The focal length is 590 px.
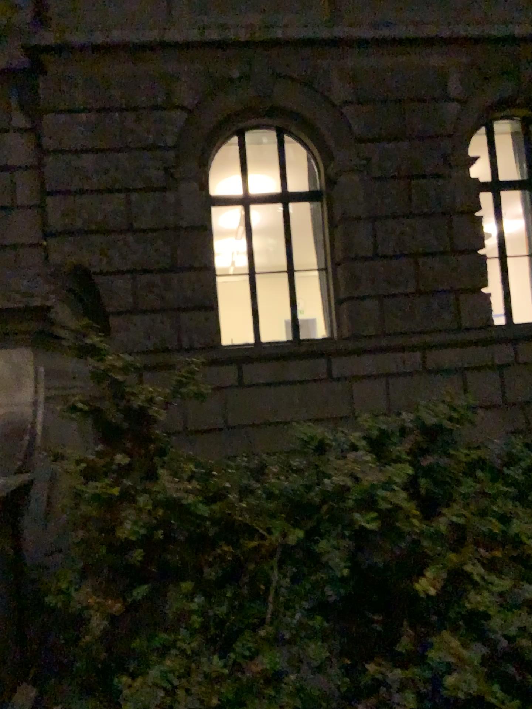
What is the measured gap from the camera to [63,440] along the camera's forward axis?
12.8 feet

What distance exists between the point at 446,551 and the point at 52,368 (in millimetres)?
2930

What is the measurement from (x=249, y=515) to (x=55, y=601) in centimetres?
76

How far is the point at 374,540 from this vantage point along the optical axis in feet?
4.44

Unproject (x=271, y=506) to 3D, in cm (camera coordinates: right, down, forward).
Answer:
(2, 52, 192)

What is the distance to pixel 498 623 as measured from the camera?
1.22m

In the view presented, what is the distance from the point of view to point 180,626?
73.4 inches

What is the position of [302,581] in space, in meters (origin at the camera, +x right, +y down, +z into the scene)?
(0.12, 0.75, 1.89)

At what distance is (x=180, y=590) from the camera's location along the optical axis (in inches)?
72.7

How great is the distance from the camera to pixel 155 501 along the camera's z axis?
1.76m

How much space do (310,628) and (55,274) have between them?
2563 mm

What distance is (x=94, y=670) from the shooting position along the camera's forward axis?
2424 millimetres

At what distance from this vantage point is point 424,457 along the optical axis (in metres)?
1.63

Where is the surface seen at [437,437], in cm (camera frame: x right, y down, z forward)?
(45, 24, 155)

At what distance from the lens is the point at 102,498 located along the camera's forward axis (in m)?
1.74
